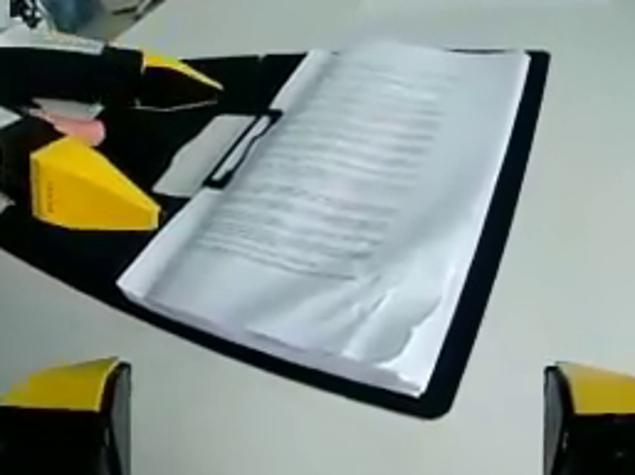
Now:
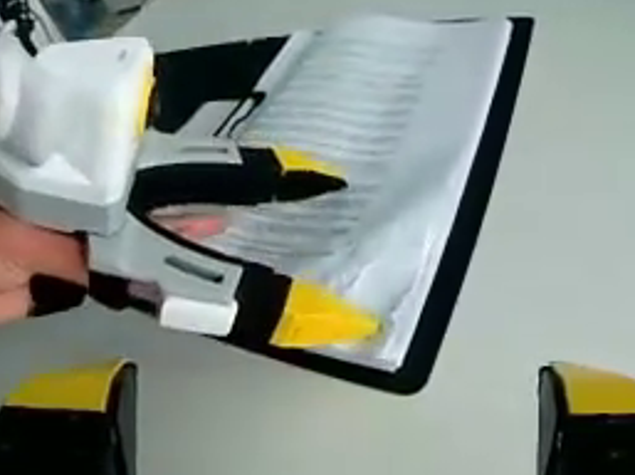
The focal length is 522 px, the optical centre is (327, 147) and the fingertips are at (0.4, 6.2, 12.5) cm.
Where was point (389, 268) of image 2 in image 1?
[411, 293]
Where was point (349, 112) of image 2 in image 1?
[369, 135]
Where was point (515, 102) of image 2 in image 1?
[533, 135]
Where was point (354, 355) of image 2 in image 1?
[376, 378]
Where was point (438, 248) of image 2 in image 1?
[460, 276]
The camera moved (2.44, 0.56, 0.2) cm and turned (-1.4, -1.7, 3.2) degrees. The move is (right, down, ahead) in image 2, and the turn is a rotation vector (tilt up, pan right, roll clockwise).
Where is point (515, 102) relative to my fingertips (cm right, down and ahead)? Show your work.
In image 1: (533, 135)
Lens distortion: too large to triangulate
Estimated depth: about 33.3 cm
Right of the camera: about 12.6 cm
Down from the camera: about -3.0 cm
Offset = (right, down, depth) - fingertips = (12.6, -3.0, 33.3) - (0.4, 6.2, 12.5) = (12.2, -9.2, 20.8) cm
Would closing now pinch that exact spot? no
